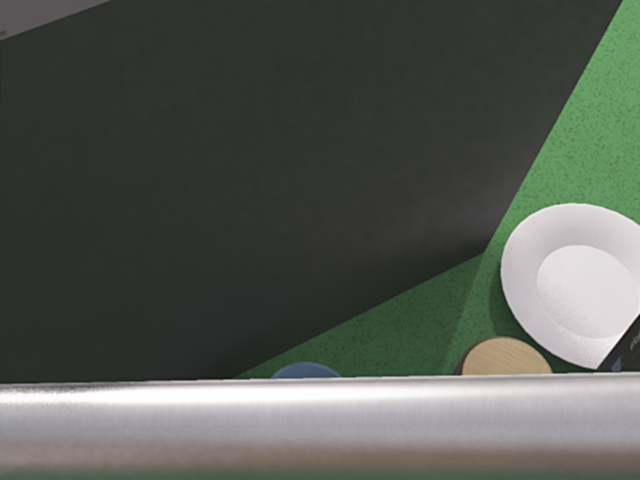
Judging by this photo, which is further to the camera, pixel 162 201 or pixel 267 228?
pixel 267 228

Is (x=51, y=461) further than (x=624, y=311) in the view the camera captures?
No

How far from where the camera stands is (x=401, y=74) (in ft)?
3.045

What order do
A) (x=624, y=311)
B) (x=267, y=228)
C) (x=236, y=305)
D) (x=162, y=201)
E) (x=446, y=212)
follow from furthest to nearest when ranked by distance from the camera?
(x=624, y=311), (x=446, y=212), (x=236, y=305), (x=267, y=228), (x=162, y=201)

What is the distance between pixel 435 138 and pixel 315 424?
1.593 ft

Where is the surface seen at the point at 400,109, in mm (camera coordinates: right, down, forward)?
(53, -85, 971)

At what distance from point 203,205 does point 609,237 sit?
54.4 cm

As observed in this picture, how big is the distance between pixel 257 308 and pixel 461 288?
25.2 centimetres

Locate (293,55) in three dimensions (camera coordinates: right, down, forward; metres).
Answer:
(-0.015, -0.103, 0.828)

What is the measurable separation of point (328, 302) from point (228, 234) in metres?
0.238

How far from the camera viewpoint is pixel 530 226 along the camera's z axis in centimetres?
133.2

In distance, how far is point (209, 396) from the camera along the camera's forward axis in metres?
0.607

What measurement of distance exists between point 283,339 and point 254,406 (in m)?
0.612

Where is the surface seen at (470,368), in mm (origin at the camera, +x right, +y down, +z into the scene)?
(124, 106, 1223)

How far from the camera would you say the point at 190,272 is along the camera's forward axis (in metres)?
0.992

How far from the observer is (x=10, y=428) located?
61.6cm

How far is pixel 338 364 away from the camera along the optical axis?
124.2cm

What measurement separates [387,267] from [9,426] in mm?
625

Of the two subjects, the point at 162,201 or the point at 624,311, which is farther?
the point at 624,311

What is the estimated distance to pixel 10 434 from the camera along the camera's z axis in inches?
24.25

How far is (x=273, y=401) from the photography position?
598 millimetres

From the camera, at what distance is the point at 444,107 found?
1.009 m

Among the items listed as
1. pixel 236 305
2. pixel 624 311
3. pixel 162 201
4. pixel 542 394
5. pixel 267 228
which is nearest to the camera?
pixel 542 394
